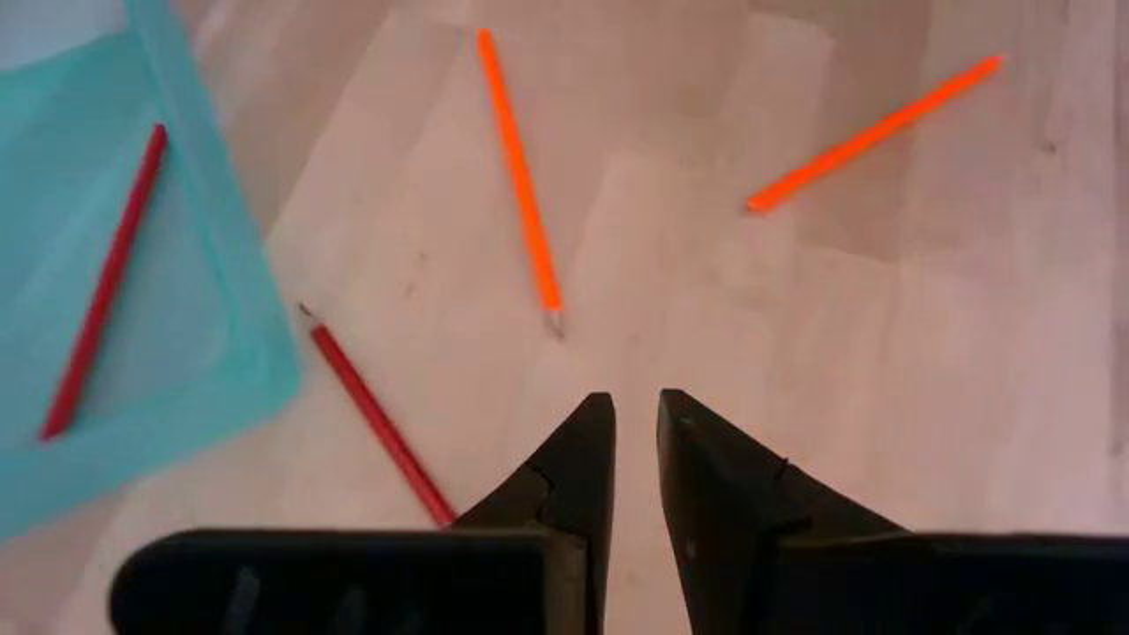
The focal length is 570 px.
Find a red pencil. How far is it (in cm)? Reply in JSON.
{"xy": [67, 395], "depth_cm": 23.5}
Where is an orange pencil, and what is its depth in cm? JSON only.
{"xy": [829, 161], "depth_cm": 27.6}
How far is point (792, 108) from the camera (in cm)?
29.0
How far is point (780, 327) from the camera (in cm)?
25.2
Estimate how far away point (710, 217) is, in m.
0.270
